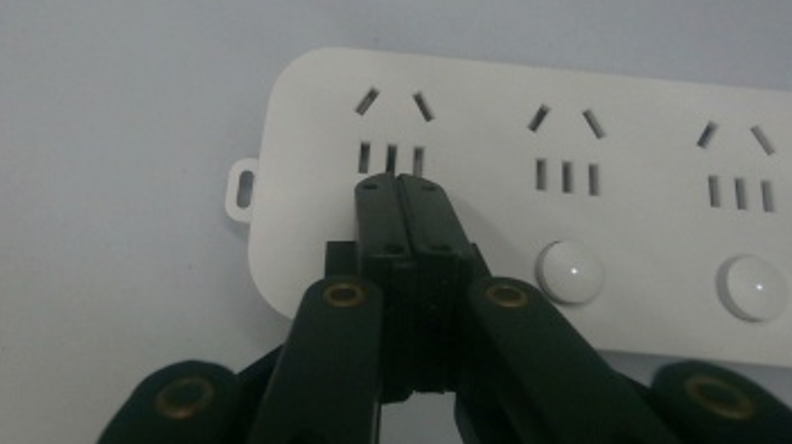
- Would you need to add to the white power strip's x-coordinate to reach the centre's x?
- No.
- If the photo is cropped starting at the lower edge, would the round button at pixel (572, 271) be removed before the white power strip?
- Yes.
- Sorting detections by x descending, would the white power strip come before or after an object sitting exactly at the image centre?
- Before.
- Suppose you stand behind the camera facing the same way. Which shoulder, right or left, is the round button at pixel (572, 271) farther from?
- Left.
